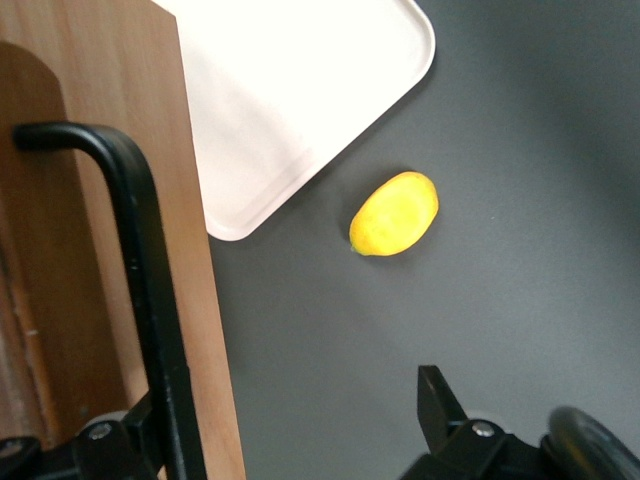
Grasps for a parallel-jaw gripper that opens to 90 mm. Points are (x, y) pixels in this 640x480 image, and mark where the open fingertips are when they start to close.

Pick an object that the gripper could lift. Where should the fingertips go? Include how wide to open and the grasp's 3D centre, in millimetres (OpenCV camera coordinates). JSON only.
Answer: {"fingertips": [[360, 186], [424, 241]], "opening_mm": 74, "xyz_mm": [60, -23, 342]}

